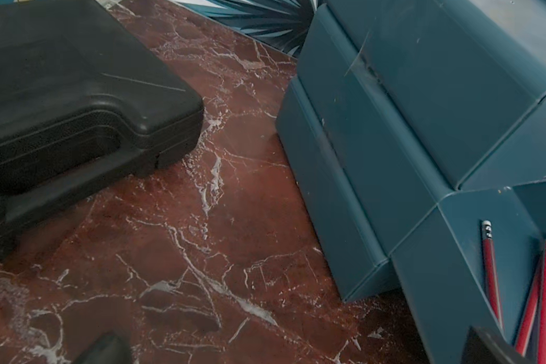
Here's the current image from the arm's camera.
Q: left or right to line up w/ the red pencil at pixel 487,226?
A: right
Q: gripper pushed 400 millimetres where it points... still short of the red pencil at pixel 487,226?
A: No
